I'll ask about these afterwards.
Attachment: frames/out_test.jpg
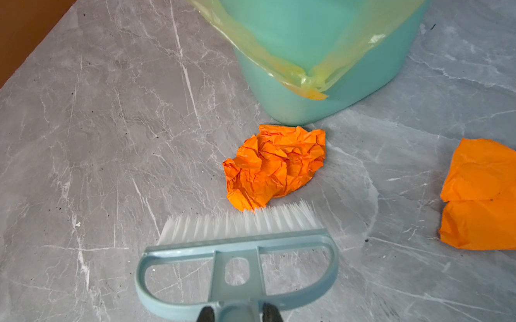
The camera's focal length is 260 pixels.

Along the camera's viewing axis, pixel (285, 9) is 18.9 centimetres out.
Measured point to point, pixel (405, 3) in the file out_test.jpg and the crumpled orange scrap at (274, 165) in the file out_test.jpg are 17.5 centimetres apart.
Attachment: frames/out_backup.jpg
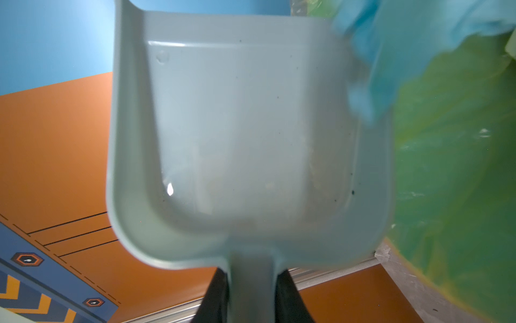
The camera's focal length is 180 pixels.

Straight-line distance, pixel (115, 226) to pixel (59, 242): 44.5 centimetres.
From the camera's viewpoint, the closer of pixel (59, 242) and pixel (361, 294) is pixel (59, 242).
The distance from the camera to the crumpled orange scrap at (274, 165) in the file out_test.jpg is 29.7 centimetres.
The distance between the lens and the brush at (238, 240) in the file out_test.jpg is 13.1 centimetres.
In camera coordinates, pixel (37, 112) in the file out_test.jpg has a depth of 45.5 centimetres.
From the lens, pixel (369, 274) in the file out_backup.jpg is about 56.4 centimetres away.
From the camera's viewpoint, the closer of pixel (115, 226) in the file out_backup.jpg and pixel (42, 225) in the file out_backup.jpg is pixel (115, 226) in the file out_backup.jpg.
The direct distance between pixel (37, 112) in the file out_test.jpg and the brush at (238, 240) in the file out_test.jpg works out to 52.7 centimetres.
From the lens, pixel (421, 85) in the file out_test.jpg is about 32.7 centimetres away.
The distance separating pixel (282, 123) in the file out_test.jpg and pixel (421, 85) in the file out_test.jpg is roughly 16.7 centimetres.
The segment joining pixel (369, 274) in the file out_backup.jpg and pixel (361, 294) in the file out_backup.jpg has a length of 6.7 centimetres.
